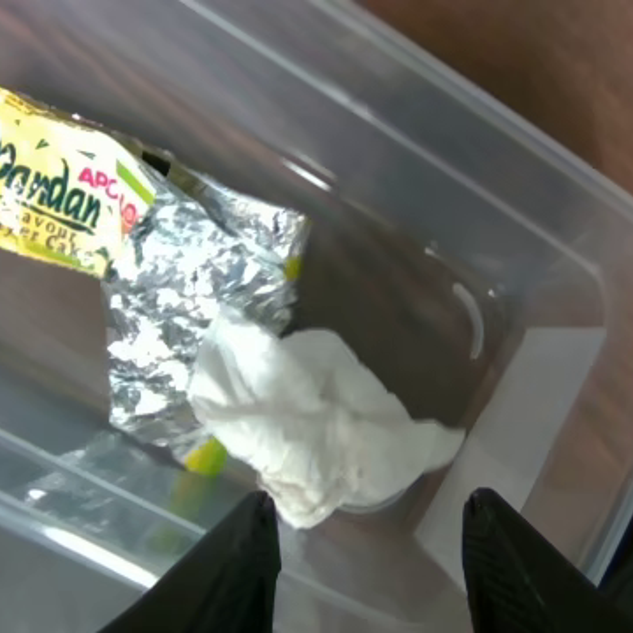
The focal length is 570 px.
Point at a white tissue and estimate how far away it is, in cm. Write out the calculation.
Pixel: (364, 445)
Endpoints: (202, 344), (396, 493)
Size in pixels = sqrt((396 - 202)^2 + (493 - 344)^2) = 245 px
Actual size ≈ 8.3 cm
Distance from the camera = focal length * actual size / size in pixels = 570 * 8.3 / 245 = 19.3 cm
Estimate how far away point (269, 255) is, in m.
0.200
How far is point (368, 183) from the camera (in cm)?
22.1
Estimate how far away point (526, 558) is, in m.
0.068
